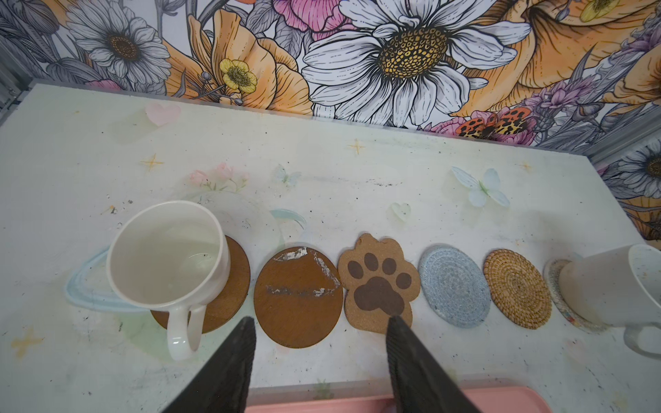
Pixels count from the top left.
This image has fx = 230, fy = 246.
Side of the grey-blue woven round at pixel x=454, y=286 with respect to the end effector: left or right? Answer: Right
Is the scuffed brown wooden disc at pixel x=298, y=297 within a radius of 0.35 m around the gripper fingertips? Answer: Yes
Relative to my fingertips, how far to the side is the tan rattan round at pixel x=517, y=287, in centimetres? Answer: Right: 29.4 cm
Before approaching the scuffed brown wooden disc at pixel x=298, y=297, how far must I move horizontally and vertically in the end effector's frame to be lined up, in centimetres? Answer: Left: 3.0 cm, down: 13.6 cm
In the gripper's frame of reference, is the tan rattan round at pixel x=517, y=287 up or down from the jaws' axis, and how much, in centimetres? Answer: Down: 18.1 cm
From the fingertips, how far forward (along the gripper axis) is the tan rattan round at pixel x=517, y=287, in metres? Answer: ~0.194 m
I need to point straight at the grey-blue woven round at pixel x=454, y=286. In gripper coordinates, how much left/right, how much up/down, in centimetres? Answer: Right: 18.7 cm, down: 16.3 cm
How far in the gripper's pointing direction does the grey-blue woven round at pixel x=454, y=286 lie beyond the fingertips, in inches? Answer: ~7.1 in
